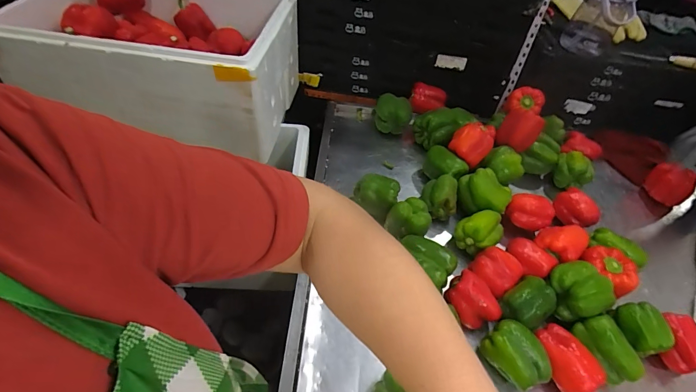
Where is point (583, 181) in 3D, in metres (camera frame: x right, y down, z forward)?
(0.569, -0.035, 0.867)

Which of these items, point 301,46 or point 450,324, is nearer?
point 450,324

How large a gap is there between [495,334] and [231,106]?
626 millimetres

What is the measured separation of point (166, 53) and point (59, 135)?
0.540 m

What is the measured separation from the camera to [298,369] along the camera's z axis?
564 mm

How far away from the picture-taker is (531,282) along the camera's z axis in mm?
639

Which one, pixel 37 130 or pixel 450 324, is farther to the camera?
pixel 450 324

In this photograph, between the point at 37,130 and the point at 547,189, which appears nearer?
the point at 37,130

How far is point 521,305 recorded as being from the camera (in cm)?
60.9

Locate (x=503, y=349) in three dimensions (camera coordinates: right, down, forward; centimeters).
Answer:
(24.2, 23.8, 55.6)

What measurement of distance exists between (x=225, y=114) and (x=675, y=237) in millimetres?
1068

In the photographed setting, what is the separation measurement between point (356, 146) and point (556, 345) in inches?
24.87

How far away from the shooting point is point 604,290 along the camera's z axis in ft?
1.964

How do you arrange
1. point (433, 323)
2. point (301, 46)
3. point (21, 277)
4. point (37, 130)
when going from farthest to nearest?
point (301, 46) > point (433, 323) > point (37, 130) > point (21, 277)

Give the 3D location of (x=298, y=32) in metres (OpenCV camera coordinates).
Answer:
(-0.136, -0.446, 0.980)

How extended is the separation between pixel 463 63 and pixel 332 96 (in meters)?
0.396

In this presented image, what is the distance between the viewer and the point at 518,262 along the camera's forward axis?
66.6 centimetres

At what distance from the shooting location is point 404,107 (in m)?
0.949

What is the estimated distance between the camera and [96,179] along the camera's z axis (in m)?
0.194

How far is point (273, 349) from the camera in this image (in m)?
1.416

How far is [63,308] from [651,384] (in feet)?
2.761

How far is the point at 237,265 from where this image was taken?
0.267 metres

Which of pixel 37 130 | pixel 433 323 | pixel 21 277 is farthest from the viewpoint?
pixel 433 323
